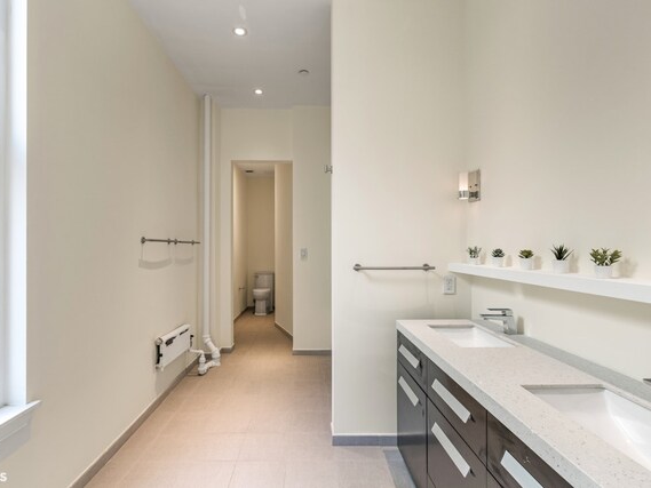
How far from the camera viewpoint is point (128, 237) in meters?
2.44

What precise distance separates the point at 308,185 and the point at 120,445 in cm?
308

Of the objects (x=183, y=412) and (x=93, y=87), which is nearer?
(x=93, y=87)

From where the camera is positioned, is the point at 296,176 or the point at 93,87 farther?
the point at 296,176

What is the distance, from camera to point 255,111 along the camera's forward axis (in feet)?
14.5

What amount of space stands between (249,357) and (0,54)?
352 centimetres

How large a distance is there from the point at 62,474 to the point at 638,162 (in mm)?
2781

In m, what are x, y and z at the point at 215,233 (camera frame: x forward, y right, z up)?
(4.29, -1.33, 0.12)

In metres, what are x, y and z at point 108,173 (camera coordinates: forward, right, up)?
(2.19, -1.35, 0.44)

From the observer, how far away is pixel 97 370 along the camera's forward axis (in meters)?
2.07

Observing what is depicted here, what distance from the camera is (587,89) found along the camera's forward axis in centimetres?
142

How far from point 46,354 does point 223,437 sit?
1292mm

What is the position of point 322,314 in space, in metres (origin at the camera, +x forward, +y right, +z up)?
(4.36, -0.04, -0.87)

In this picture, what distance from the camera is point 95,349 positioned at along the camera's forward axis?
205 cm

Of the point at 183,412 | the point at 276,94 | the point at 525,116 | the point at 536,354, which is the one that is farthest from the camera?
the point at 276,94

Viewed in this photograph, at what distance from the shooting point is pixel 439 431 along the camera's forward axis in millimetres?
1478

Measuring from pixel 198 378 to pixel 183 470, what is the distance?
59.6 inches

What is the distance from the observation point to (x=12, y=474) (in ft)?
4.69

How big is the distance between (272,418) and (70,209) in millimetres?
1969

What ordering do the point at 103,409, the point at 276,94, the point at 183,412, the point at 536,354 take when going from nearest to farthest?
the point at 536,354 < the point at 103,409 < the point at 183,412 < the point at 276,94

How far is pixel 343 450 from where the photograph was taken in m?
2.29

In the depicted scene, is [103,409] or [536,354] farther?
[103,409]

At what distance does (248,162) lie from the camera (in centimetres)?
450
